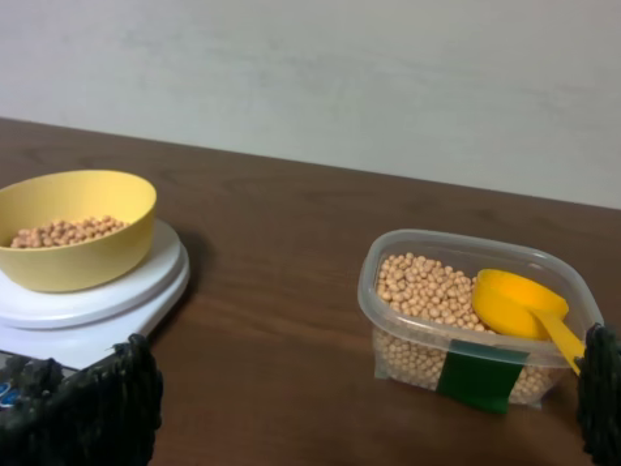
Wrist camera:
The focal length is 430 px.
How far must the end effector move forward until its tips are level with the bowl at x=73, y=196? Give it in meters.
around 0.252 m
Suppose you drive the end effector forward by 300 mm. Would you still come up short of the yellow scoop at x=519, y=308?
no
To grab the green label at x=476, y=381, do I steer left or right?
right
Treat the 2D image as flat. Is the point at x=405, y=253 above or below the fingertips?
above
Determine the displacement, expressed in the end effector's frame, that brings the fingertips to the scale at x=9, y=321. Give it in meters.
left 0.238 m; down 0.103 m; forward 0.158 m
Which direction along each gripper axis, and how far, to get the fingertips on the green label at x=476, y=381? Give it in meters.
right 0.074 m; down 0.131 m; forward 0.135 m
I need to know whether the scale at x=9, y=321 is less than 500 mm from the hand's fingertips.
yes
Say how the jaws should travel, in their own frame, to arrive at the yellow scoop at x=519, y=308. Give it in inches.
right 4.0 in; down 3.4 in; forward 6.0 in
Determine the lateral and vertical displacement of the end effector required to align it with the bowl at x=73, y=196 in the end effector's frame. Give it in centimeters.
left 23.8 cm; down 4.8 cm
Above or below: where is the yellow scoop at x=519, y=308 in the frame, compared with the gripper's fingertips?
above
